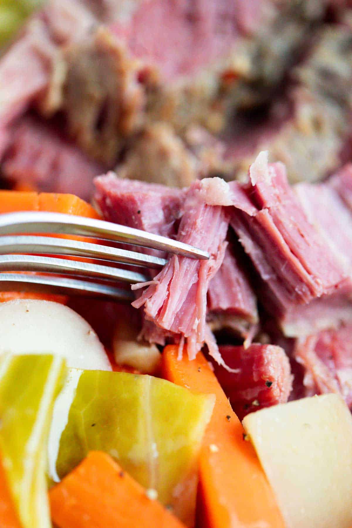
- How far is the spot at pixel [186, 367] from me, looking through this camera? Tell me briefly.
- The camera sees the spot at pixel [186, 367] at a depth of 0.181 m.
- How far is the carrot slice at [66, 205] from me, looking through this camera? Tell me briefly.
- The camera sees the carrot slice at [66, 205] at a depth of 0.188 m.
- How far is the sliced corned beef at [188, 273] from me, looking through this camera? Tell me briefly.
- The camera sees the sliced corned beef at [188, 273] at a depth of 0.176 m.
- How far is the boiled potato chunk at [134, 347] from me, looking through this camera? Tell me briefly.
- The camera sees the boiled potato chunk at [134, 347] at a depth of 0.187 m.
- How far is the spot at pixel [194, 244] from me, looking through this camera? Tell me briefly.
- The camera sees the spot at pixel [194, 244] at a depth of 0.178 m.
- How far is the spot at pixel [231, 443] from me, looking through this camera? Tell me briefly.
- The camera sees the spot at pixel [231, 443] at a depth of 0.165 m.
